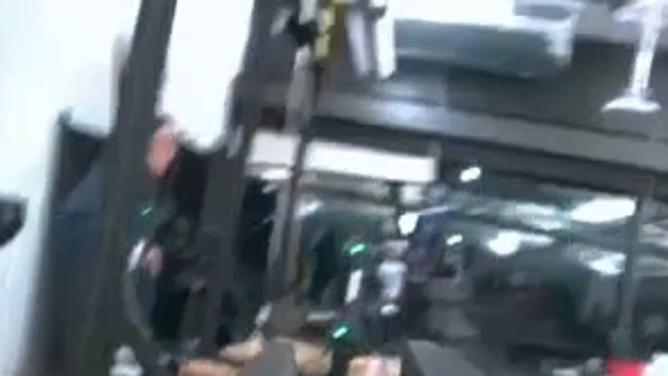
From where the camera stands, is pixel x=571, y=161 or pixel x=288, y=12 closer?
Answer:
Closer: pixel x=288, y=12
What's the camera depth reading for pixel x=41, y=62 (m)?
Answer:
About 3.90 metres.
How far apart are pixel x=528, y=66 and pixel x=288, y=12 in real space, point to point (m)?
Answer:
About 1.58 metres.
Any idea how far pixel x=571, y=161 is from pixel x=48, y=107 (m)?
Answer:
The distance is about 2.87 metres.
